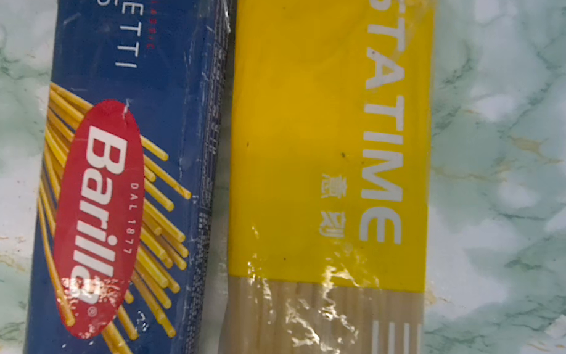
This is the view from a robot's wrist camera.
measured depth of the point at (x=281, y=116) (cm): 16.3
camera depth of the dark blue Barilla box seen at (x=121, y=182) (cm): 14.8
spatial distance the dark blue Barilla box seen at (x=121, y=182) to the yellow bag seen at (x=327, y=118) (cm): 8.0
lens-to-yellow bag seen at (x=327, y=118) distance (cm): 16.3
